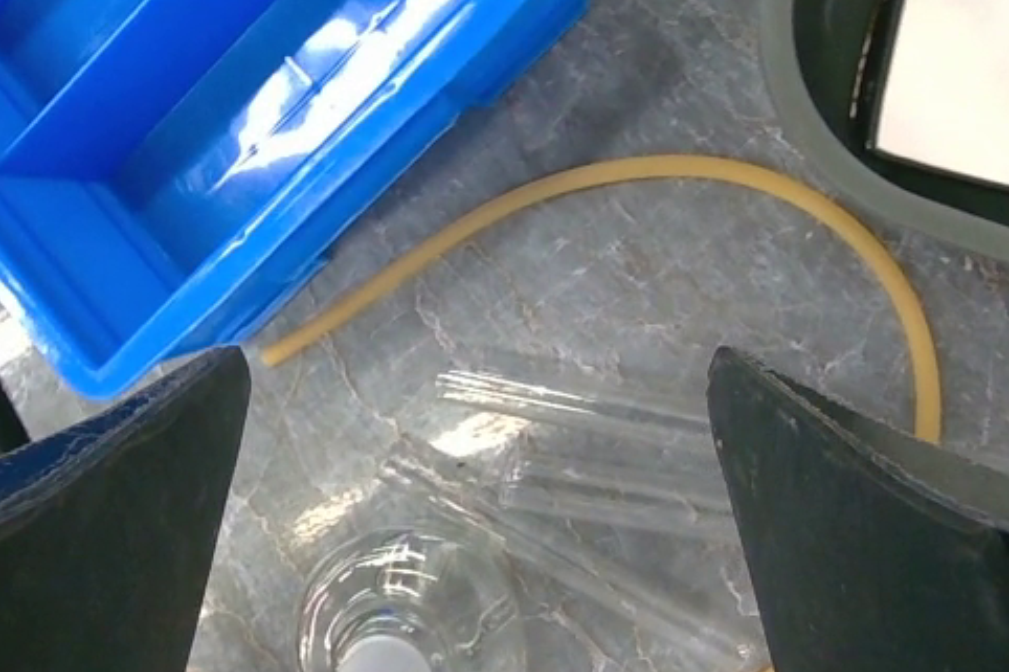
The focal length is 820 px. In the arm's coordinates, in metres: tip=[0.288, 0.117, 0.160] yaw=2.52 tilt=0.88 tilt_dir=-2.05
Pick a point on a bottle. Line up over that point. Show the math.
Bottle: pixel (413, 650)
Going straight down, the gripper lands at: (548, 316)
Error right in the picture ≈ -0.035 m
Error up in the picture ≈ -0.097 m
Picture right, in the arm's axes = (cos(yaw), sin(yaw)) = (cos(2.52), sin(2.52)) = (-0.813, 0.582)
Picture up, in the arm's axes = (-sin(yaw), cos(yaw)) = (-0.582, -0.813)
Move = error right * picture right + error up * picture up = -0.035 * (-0.813, 0.582) + (-0.097) * (-0.582, -0.813) = (0.085, 0.058) m
Target = tip + move = (0.288, 0.117) + (0.085, 0.058) = (0.373, 0.175) m
Length of the move = sqrt(0.085^2 + 0.058^2) = 0.103 m
Lined up already (within 0.02 m)? 0.103 >= 0.02, so no
